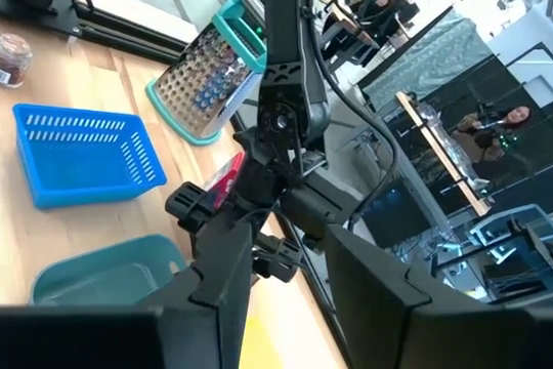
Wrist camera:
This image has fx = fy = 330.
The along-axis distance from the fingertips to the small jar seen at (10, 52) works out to 0.32 m.
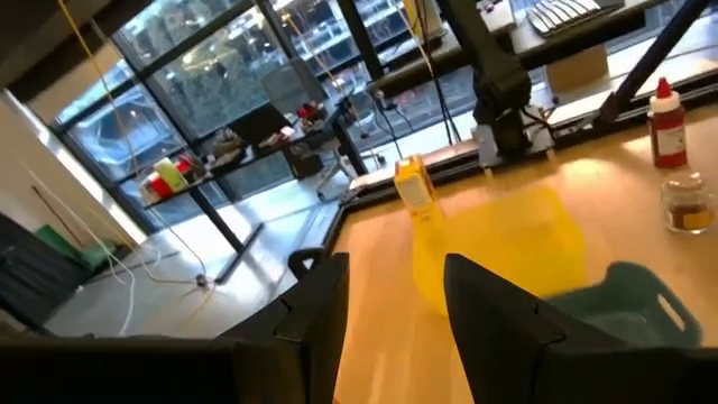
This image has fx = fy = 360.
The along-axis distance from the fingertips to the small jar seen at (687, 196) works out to 0.25 m.
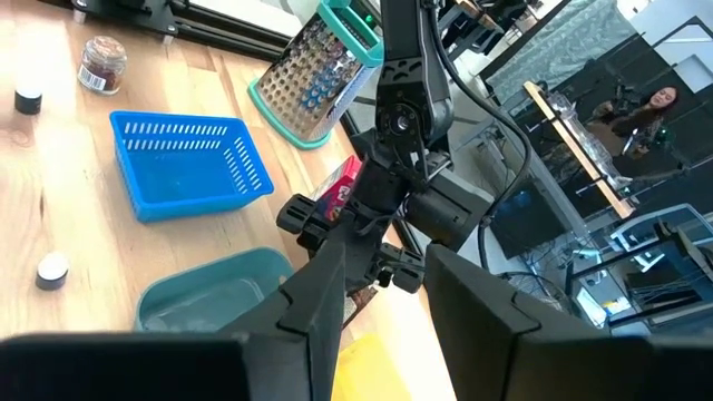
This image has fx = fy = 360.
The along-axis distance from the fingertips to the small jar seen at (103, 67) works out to 0.33 m.
